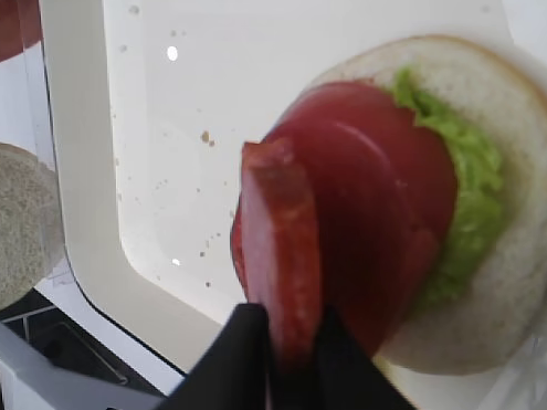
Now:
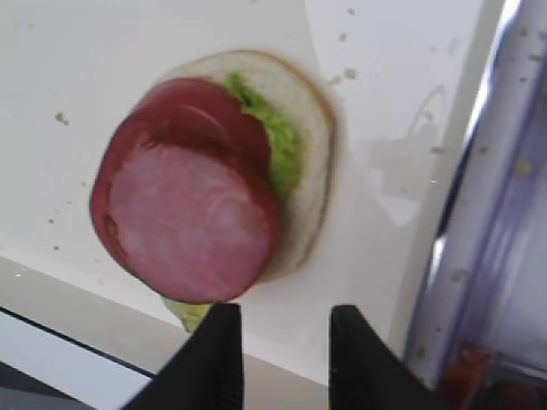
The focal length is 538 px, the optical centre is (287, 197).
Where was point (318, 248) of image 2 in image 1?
[539, 329]
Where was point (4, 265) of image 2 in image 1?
[160, 297]
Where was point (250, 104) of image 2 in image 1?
[428, 114]
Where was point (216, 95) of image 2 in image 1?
[377, 105]
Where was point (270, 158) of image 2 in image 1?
[457, 199]
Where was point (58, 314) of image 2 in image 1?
hidden
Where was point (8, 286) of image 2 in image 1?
[160, 323]
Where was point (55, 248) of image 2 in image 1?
[207, 284]
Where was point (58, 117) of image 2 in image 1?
[203, 137]
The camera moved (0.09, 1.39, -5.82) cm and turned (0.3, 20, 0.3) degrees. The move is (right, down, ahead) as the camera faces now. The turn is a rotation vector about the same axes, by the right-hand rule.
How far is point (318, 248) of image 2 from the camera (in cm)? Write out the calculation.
Same point in image 1: (539, 329)
Lens distortion: small
With the camera's turn undone = (539, 329) rotated by (-0.3, -20, -0.3) degrees = (336, 319)
Shift in y = 319 - 248 = 71 px
Pixels from centre = 319 - 197 = 122 px
Depth = (focal length * move down - pixels from centre * move ahead) / shift = (538 * 1.39 - 122 * (-5.82)) / 71 = (747.82 - (-710.04)) / 71 = 1457.86 / 71 = 20.5 cm
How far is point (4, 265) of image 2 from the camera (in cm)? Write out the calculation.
Same point in image 1: (160, 297)
Lens distortion: small
With the camera's turn undone = (160, 297) rotated by (-0.3, -20, -0.3) degrees = (-66, 318)
Shift in x = -66 - 4 = -70 px
Pixels from centre = -66 - 287 = -353 px
Depth = (focal length * move right - pixels from centre * move ahead) / shift = (538 * 0.09 - (-353) * (-5.82)) / (-70) = (48.42 - 2054.46) / (-70) = -2006.04 / (-70) = 28.7 cm
